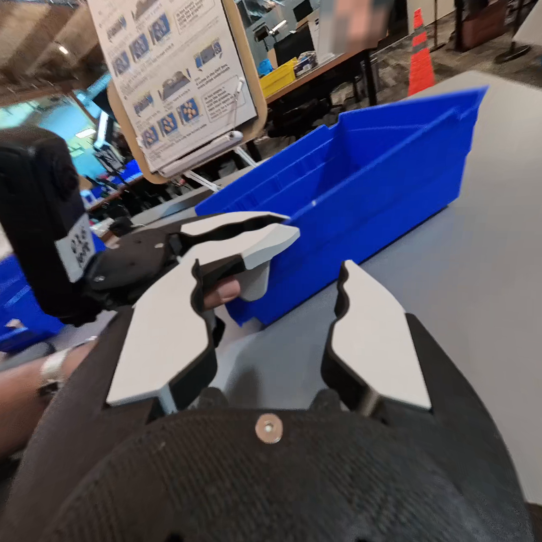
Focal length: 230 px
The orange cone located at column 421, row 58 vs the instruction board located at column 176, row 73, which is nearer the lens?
instruction board
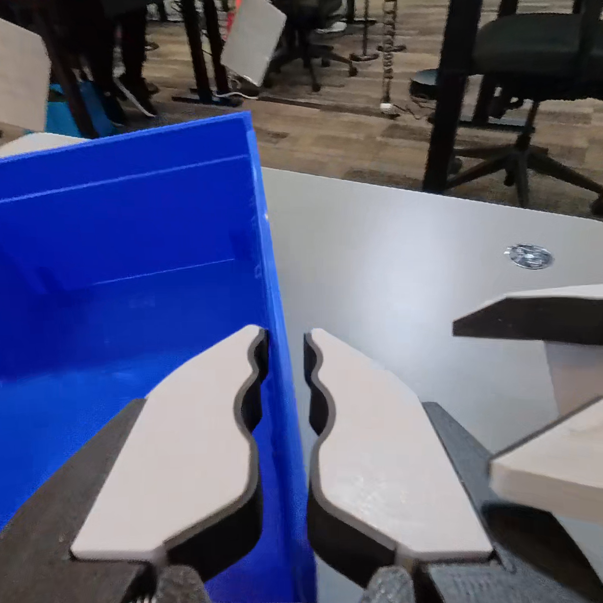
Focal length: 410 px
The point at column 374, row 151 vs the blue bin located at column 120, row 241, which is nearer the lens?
blue bin located at column 120, row 241
